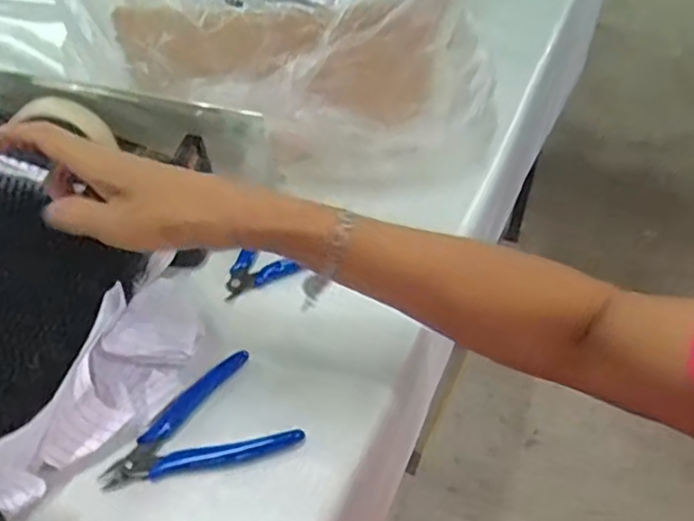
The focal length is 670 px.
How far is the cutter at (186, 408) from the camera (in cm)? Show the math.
Opposite edges: (103, 489), (304, 432)
Real size across the view ≈ 13.9 cm
Size in pixels = sqrt((304 - 103)^2 + (489 - 432)^2) = 209 px
Distance from the camera = focal length * real size / size in pixels = 670 * 13.9 / 209 = 44.6 cm
